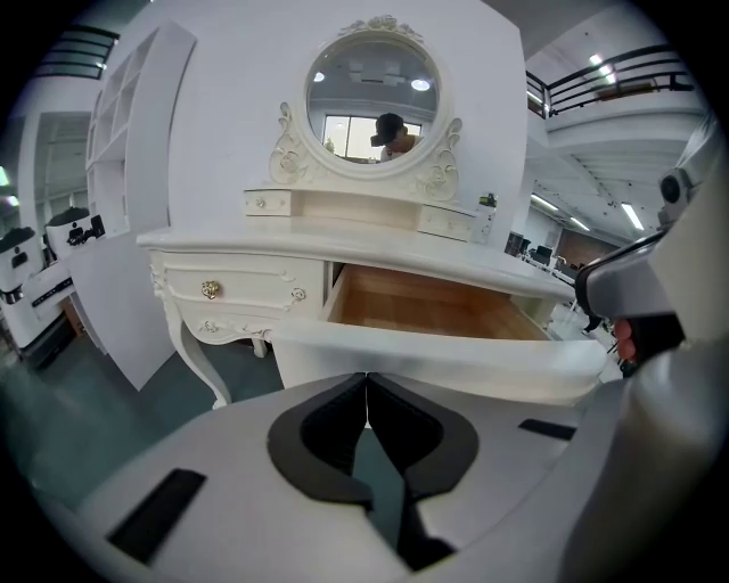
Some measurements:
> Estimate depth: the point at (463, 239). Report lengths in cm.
46.3 centimetres from the camera.
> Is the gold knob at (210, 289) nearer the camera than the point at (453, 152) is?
yes
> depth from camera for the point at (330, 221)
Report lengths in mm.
Somewhere near 439 millimetres.
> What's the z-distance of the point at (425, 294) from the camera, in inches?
Depth: 14.4 inches.
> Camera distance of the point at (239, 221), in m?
Depth: 0.348 metres.
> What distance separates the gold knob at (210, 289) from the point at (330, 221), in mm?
That's roughly 326 millimetres.
